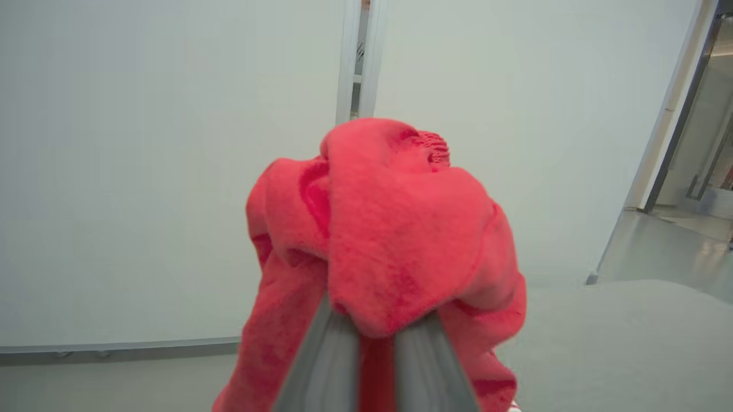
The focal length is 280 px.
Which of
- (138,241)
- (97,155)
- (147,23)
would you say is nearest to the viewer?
(147,23)

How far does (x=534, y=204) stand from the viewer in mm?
827

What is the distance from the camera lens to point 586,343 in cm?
45.8

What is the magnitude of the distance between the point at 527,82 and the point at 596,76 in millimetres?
215

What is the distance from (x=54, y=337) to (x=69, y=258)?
0.798 ft

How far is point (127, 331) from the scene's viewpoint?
2.311 ft

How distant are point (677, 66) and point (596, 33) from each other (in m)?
0.340

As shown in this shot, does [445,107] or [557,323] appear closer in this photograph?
[557,323]

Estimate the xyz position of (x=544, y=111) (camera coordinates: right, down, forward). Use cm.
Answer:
(46.4, -29.8, 72.7)

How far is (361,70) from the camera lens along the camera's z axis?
0.599 metres

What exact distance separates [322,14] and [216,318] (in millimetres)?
758

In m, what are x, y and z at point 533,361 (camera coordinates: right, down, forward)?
(0.250, 0.204, 0.417)

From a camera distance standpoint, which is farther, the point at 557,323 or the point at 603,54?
the point at 603,54

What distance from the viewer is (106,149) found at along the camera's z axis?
55.3 cm

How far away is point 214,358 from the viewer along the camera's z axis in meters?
0.829

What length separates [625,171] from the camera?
2.795ft

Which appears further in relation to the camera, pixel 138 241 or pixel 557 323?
pixel 138 241

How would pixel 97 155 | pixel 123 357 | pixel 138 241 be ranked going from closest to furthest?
1. pixel 97 155
2. pixel 138 241
3. pixel 123 357

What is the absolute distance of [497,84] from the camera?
676 mm

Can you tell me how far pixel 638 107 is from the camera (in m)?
0.784

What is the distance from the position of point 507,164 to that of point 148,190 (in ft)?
2.857

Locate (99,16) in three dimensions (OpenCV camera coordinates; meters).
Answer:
(-0.476, -0.372, 0.467)

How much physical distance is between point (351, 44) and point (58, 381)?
1094 millimetres
